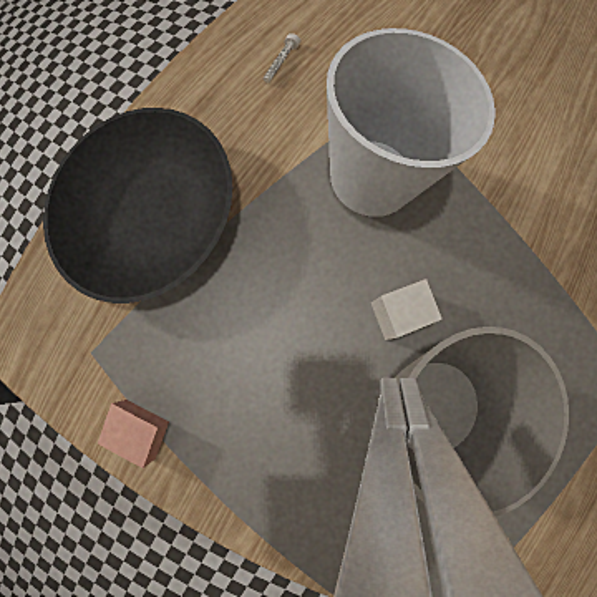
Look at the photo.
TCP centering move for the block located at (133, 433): left 13.7 centimeters, then down 4.8 centimeters
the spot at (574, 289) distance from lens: 28.1 centimeters
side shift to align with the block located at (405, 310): right 1.0 centimeters
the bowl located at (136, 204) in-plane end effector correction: left 15.3 centimeters, then up 6.8 centimeters
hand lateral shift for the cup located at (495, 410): right 6.5 centimeters
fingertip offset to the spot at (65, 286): left 20.1 centimeters, then up 2.3 centimeters, then forward 7.3 centimeters
